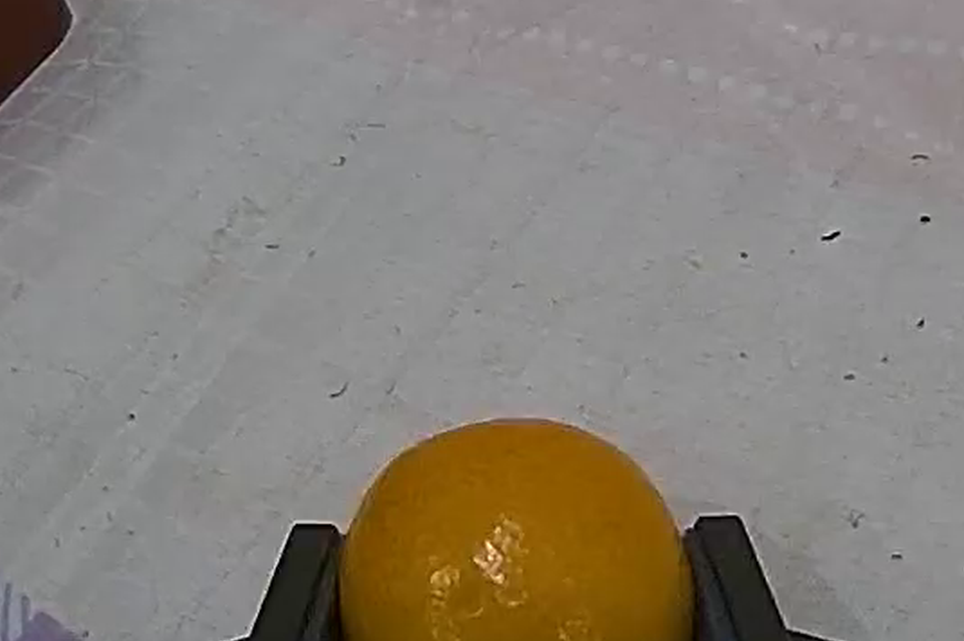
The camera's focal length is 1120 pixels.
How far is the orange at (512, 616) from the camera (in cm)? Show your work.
True size ≈ 3.3 cm
Opposite edges: (341, 616), (691, 616)
Size in the image = 691 − 341 = 350 px
Depth = focal length × true size / size in the image = 1120 × 3.3 / 350 = 10.6 cm
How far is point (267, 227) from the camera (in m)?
0.179
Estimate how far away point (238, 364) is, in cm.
16.1
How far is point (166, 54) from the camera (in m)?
0.219
